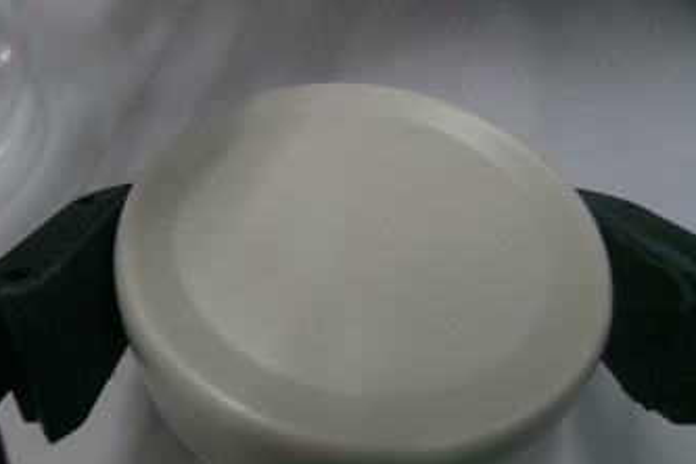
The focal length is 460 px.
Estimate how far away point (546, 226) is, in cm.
8.1
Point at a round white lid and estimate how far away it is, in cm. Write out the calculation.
Position in the image: (362, 283)
Endpoints: (118, 291), (611, 291)
Apparent size = 611 - 118 = 493 px
True size ~ 7.8 cm
Distance from the camera = focal length * true size / apparent size = 460 * 7.8 / 493 = 7.3 cm
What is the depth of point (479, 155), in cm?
9.0
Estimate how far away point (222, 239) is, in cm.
7.7
